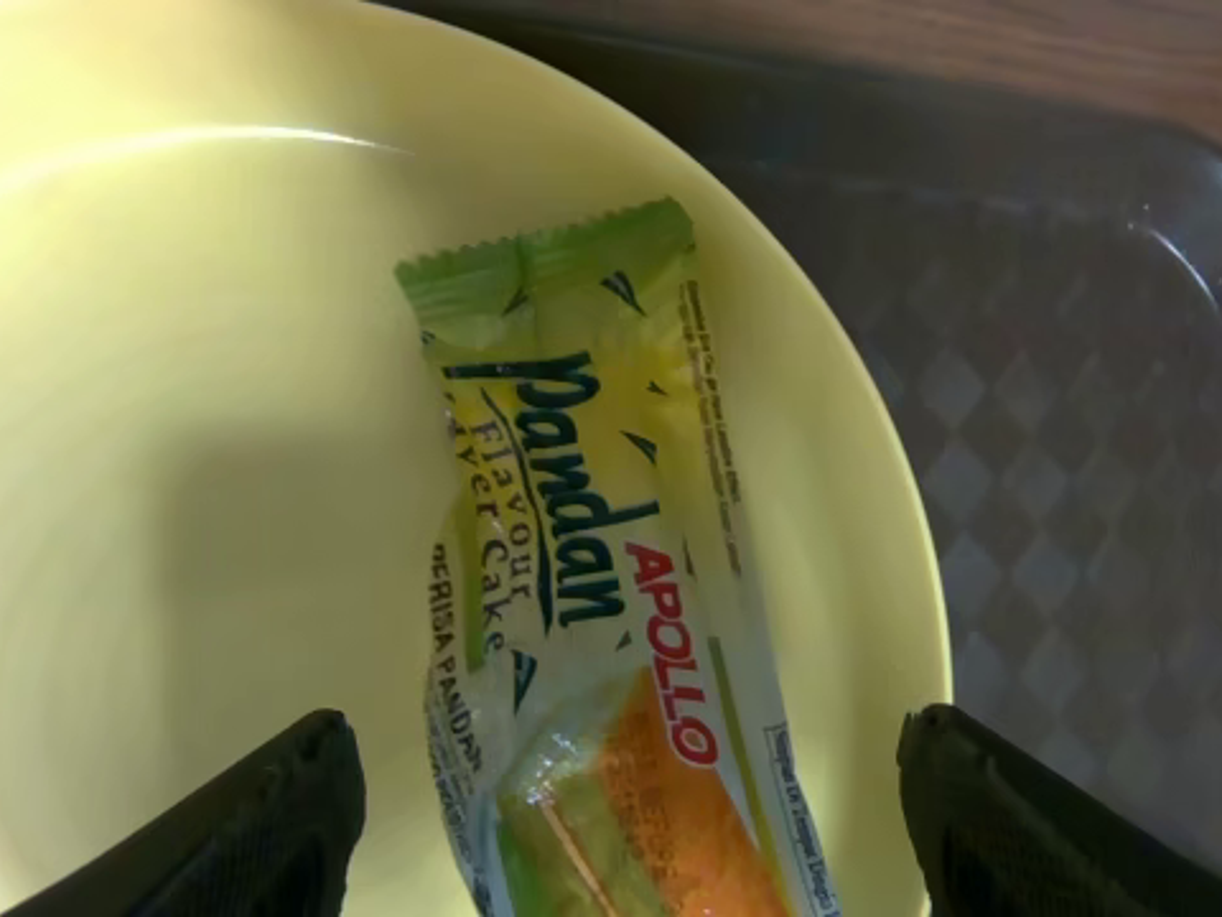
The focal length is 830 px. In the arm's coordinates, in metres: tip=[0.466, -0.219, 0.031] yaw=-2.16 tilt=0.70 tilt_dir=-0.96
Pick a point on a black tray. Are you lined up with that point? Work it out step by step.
Black tray: at (1073, 281)
Spot straight below the gripper: (575, 730)
Gap right in the image ~ 0.107 m
Gap up in the image ~ 0.085 m
Image right, in the arm's axes = (cos(yaw), sin(yaw)) = (cos(-2.16), sin(-2.16)) = (-0.556, -0.831)
Image up, in the arm's axes = (-sin(yaw), cos(yaw)) = (0.831, -0.556)
Move = gap right * image right + gap up * image up = 0.107 * (-0.556, -0.831) + 0.085 * (0.831, -0.556) = (0.011, -0.136) m
Goal = tip + move = (0.466, -0.219) + (0.011, -0.136) = (0.477, -0.355) m
Length of the move = sqrt(0.011**2 + (-0.136)**2) = 0.136 m
Lined up (within 0.02 m)? 0.136 >= 0.02, so no
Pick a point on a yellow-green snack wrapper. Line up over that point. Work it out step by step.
Yellow-green snack wrapper: at (622, 798)
Spot straight below the gripper: (575, 730)
Gap right in the image ~ 0.007 m
Gap up in the image ~ -0.009 m
Image right, in the arm's axes = (cos(yaw), sin(yaw)) = (cos(-2.16), sin(-2.16)) = (-0.556, -0.831)
Image up, in the arm's axes = (-sin(yaw), cos(yaw)) = (0.831, -0.556)
Move = gap right * image right + gap up * image up = 0.007 * (-0.556, -0.831) + (-0.009) * (0.831, -0.556) = (-0.011, -0.001) m
Goal = tip + move = (0.466, -0.219) + (-0.011, -0.001) = (0.455, -0.220) m
Length of the move = sqrt((-0.011)**2 + (-0.001)**2) = 0.011 m
Already lined up (within 0.02 m)? 0.011 < 0.02, so yes
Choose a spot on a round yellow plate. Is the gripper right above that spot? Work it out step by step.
Round yellow plate: at (128, 182)
Spot straight below the gripper: (575, 730)
Gap right in the image ~ -0.063 m
Gap up in the image ~ 0.073 m
Image right, in the arm's axes = (cos(yaw), sin(yaw)) = (cos(-2.16), sin(-2.16)) = (-0.556, -0.831)
Image up, in the arm's axes = (-sin(yaw), cos(yaw)) = (0.831, -0.556)
Move = gap right * image right + gap up * image up = -0.063 * (-0.556, -0.831) + 0.073 * (0.831, -0.556) = (0.096, 0.012) m
Goal = tip + move = (0.466, -0.219) + (0.096, 0.012) = (0.562, -0.207) m
Length of the move = sqrt(0.096**2 + 0.012**2) = 0.097 m
Lined up (within 0.02 m)? 0.097 >= 0.02, so no
